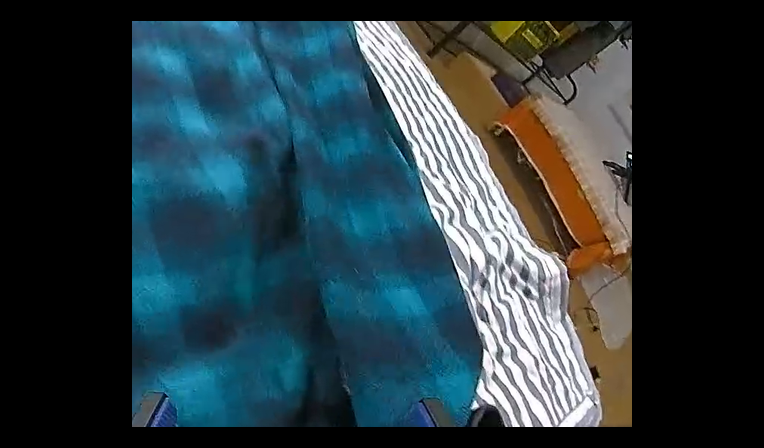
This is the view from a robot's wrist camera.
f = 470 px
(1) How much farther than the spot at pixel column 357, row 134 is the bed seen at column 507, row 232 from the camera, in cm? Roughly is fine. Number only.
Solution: 18
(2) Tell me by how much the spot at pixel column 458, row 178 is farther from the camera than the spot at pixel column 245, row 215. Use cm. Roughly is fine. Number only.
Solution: 26
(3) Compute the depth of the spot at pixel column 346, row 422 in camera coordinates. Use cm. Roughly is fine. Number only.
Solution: 20
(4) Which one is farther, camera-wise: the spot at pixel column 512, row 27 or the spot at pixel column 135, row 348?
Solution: spot at pixel column 512, row 27
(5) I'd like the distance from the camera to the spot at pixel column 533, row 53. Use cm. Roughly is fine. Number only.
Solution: 258
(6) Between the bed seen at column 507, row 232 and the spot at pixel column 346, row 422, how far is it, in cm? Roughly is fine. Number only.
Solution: 33
